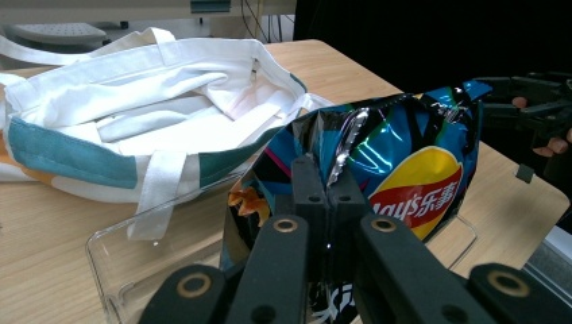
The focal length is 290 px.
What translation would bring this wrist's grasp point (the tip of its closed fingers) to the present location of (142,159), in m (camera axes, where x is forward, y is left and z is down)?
(0.103, 0.116, -0.009)

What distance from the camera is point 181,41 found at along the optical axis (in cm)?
38.7

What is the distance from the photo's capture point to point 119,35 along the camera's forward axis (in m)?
1.780

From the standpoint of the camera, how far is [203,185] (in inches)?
9.93

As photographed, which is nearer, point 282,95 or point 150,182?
point 150,182

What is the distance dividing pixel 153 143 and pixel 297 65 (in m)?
0.357

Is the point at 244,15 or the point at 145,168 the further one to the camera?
the point at 244,15

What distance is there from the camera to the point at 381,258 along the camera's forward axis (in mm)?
62

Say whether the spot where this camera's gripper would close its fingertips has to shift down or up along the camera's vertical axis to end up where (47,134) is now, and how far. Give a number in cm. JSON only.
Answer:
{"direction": "up", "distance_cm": 2.8}

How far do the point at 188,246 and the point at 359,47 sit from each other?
153.8 cm

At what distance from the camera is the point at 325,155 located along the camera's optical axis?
0.104 meters

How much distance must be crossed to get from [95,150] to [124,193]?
0.187 ft

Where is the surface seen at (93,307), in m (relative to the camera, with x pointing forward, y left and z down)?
(0.226, 0.150, 0.113)

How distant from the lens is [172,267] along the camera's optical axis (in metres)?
0.257

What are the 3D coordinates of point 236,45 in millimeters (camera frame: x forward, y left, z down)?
(393, 67, -158)

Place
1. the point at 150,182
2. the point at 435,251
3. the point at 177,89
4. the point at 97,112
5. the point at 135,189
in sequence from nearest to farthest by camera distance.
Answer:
1. the point at 150,182
2. the point at 135,189
3. the point at 435,251
4. the point at 97,112
5. the point at 177,89

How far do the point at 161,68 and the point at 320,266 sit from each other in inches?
14.93

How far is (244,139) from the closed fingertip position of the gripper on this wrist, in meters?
0.200

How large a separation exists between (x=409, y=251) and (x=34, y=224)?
329 mm

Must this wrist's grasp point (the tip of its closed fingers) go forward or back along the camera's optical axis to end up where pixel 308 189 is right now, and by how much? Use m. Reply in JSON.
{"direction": "back", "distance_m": 0.025}

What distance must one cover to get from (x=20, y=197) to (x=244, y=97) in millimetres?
279

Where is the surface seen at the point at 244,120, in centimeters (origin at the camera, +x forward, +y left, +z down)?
(32.8, 4.7, -4.6)

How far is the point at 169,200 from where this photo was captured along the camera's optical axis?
0.702ft

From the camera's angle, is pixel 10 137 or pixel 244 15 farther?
pixel 244 15

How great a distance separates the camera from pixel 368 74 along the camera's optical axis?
2.089ft

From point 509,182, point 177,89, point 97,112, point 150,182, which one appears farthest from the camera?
point 509,182

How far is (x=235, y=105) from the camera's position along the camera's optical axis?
42.4 centimetres
